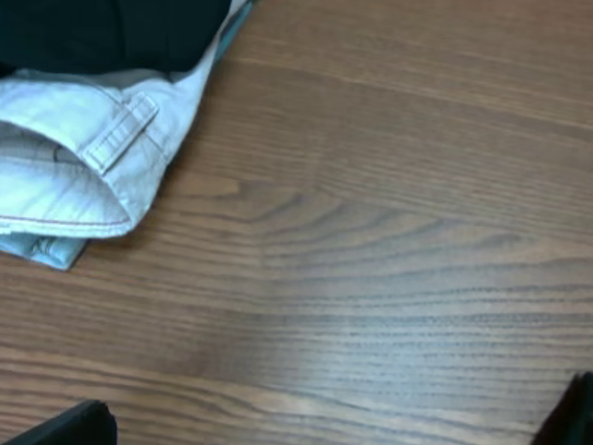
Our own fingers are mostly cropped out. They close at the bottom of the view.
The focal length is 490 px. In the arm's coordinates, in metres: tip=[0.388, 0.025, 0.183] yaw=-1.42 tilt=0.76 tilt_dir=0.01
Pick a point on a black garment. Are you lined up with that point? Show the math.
Black garment: pixel (80, 30)
Going straight down, the gripper lands at: (301, 412)
Gap right in the image ~ -0.110 m
Gap up in the image ~ 0.163 m
Image right, in the arm's axes = (cos(yaw), sin(yaw)) = (cos(-1.42), sin(-1.42)) = (0.150, -0.989)
Image up, in the arm's axes = (-sin(yaw), cos(yaw)) = (0.989, 0.150)
Move = gap right * image right + gap up * image up = -0.110 * (0.150, -0.989) + 0.163 * (0.989, 0.150) = (0.145, 0.133) m
Goal = tip + move = (0.388, 0.025) + (0.145, 0.133) = (0.533, 0.158) m
Length of the move = sqrt(0.145**2 + 0.133**2) = 0.197 m
Lined up (within 0.02 m)? 0.197 >= 0.02, so no
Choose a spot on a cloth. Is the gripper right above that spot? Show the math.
Cloth: pixel (39, 164)
Going straight down, the gripper lands at: (301, 412)
Gap right in the image ~ -0.138 m
Gap up in the image ~ 0.117 m
Image right, in the arm's axes = (cos(yaw), sin(yaw)) = (cos(-1.42), sin(-1.42)) = (0.150, -0.989)
Image up, in the arm's axes = (-sin(yaw), cos(yaw)) = (0.989, 0.150)
Move = gap right * image right + gap up * image up = -0.138 * (0.150, -0.989) + 0.117 * (0.989, 0.150) = (0.095, 0.154) m
Goal = tip + move = (0.388, 0.025) + (0.095, 0.154) = (0.483, 0.179) m
Length of the move = sqrt(0.095**2 + 0.154**2) = 0.181 m
Lined up (within 0.02 m)? 0.181 >= 0.02, so no
